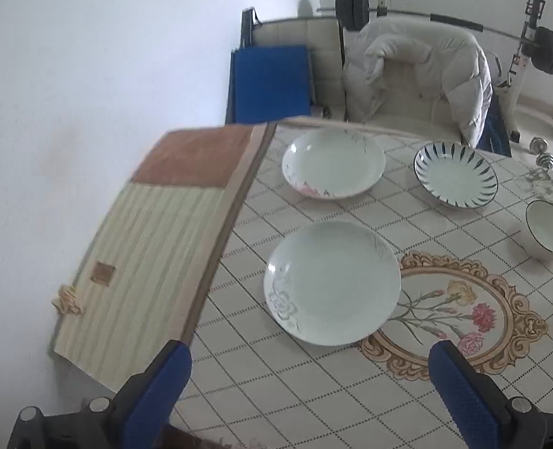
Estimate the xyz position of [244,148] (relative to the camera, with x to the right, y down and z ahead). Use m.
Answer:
(-0.076, -0.177, 0.666)

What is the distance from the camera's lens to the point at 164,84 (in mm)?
742

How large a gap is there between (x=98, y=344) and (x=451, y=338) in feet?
2.06

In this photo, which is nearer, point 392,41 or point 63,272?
point 63,272

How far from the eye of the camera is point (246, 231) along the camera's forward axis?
0.53m

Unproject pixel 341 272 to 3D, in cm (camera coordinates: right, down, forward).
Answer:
(10.1, 7.4, 44.7)

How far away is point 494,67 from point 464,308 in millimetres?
2051

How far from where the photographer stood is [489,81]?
0.77 m

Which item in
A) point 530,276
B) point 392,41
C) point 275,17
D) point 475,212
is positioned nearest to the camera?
point 530,276

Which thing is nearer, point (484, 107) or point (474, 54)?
point (474, 54)

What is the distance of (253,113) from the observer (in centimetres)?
105.4

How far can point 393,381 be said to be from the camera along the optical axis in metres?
0.34

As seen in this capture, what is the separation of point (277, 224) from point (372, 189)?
18.9cm

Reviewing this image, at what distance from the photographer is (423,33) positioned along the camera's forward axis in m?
0.77

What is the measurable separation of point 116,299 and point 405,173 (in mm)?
627

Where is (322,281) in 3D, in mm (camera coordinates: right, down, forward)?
(71, 87, 445)

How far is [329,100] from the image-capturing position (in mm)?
1159

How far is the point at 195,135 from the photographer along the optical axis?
0.75 meters

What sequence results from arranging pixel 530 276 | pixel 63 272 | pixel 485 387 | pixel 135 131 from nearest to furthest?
pixel 485 387, pixel 530 276, pixel 63 272, pixel 135 131

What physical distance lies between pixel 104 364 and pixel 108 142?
49.7 cm

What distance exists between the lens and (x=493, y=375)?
0.968ft

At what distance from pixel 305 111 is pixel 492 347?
0.96 metres

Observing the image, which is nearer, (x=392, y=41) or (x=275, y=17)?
(x=392, y=41)
